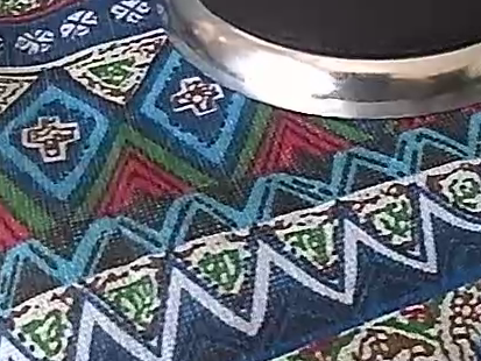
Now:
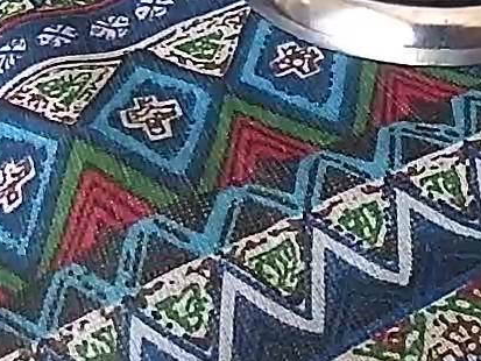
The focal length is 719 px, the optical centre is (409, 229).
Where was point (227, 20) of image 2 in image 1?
[142, 47]
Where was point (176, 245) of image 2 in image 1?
[45, 271]
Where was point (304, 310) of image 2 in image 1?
[155, 346]
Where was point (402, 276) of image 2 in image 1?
[252, 325]
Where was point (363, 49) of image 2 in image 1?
[265, 93]
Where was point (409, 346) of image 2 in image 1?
out of view
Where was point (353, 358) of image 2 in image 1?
out of view
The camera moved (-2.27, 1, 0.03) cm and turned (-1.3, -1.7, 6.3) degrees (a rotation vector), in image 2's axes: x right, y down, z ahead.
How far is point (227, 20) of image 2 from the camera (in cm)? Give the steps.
Match in image 1: (142, 47)
Lens distortion: too large to triangulate
Depth ≈ 17.5 cm
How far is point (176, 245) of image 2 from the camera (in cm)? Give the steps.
Match in image 1: (45, 271)
Lens distortion: too large to triangulate
Depth ≈ 13.7 cm
